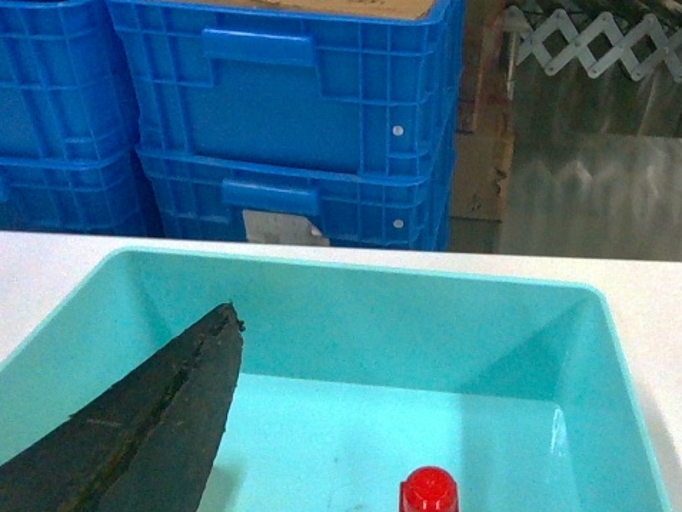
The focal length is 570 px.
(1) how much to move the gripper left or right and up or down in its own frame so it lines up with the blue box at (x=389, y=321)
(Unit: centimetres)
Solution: 3.5 left, then 18.3 down
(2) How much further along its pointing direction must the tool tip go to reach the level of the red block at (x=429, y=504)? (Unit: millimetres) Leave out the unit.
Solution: 76
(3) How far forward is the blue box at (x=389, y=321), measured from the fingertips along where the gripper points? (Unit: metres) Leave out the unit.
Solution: 0.203
